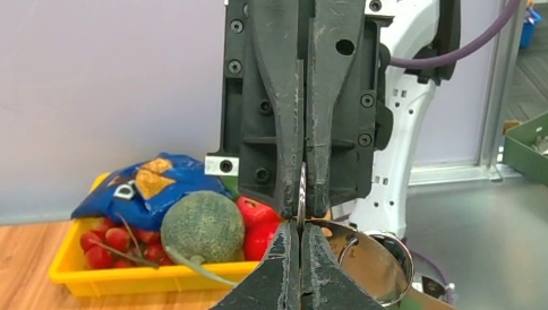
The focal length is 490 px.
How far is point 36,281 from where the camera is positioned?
796 millimetres

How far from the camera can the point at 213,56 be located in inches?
31.45

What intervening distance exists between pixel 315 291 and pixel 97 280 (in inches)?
27.01

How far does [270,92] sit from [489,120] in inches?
29.83

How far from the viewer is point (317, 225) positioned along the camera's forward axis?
0.480ft

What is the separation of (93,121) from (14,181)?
22.3cm

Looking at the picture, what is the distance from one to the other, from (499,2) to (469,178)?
0.305 m

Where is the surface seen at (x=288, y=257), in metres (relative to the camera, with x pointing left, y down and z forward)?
(-0.004, 0.025, 0.117)

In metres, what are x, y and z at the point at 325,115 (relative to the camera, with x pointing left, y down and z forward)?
(-0.018, -0.013, 0.171)

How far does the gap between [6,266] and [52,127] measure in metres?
0.247

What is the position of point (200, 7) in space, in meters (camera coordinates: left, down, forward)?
(0.109, -0.222, 0.756)

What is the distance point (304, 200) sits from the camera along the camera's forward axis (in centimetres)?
15.0

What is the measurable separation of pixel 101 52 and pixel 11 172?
0.320 metres

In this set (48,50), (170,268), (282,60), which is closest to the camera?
(282,60)

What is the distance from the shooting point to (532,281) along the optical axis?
669 mm

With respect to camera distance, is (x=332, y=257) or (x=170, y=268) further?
(x=170, y=268)

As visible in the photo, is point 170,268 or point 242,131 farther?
point 170,268

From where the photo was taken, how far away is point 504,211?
0.791 metres

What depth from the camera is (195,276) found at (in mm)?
699

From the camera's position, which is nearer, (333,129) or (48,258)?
(333,129)

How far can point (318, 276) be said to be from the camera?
0.337 ft

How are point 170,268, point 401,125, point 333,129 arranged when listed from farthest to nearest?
point 170,268, point 401,125, point 333,129

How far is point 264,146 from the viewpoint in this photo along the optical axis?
0.216 metres
